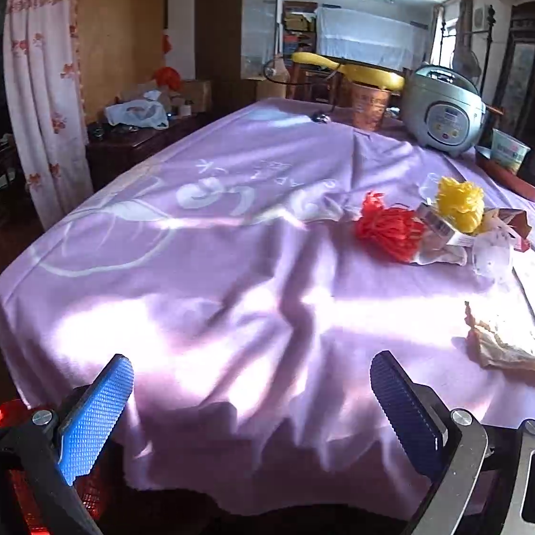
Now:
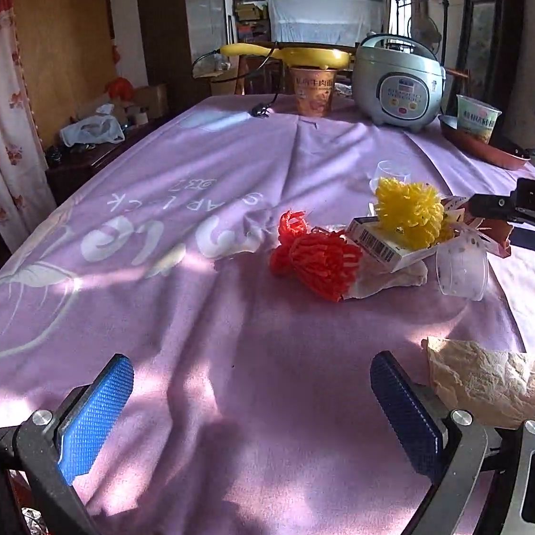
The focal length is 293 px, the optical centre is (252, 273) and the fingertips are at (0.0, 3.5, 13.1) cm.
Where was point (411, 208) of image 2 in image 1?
[464, 199]
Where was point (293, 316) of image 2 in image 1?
[374, 269]
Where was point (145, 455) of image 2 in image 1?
[270, 352]
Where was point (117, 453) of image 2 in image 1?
[240, 351]
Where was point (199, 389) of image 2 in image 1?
[313, 305]
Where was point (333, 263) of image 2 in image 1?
[406, 232]
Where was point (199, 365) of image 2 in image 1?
[309, 289]
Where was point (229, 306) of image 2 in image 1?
[325, 254]
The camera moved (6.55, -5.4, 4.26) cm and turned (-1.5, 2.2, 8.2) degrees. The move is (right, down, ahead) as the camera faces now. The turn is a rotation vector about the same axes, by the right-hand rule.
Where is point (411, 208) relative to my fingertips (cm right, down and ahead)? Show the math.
Match in image 1: (464, 199)
Lens distortion: too large to triangulate
Depth by eye ~ 16.1 cm
Right of the camera ~ 10.0 cm
Down from the camera ~ -4.0 cm
Offset = (right, down, depth) - fingertips = (10.0, -4.0, 16.1) - (0.0, 3.5, 13.1) = (10.0, -7.5, 3.0) cm
Between the fingers? no
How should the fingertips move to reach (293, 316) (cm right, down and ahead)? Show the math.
Match in image 1: (374, 269)
Lens distortion: small
With the camera's turn undone = (374, 269) rotated by (1.5, -2.2, -8.2) degrees = (359, 245)
Disparity in y = 245 - 316 = -71 px
Pixels from centre = 245 - 273 = -28 px
Depth = (focal length * move down - pixels from centre * move ahead) / disparity = (293 * (-5.4) - (-28) * 4.26) / (-71) = (-1582.2 - (-119.28)) / (-71) = -1462.92 / (-71) = 20.6 cm
Right of the camera = (x - centre x) * depth / focal length = (293 - 252) * 20.6 / 293 = 2.9 cm
Down from the camera = (y - centre y) * depth / focal length = (316 - 273) * 20.6 / 293 = 3.0 cm
Offset = (right, down, depth) - fingertips = (2.9, 3.0, 20.6) - (0.0, 3.5, 13.1) = (2.9, -0.5, 7.5) cm
Between the fingers? no
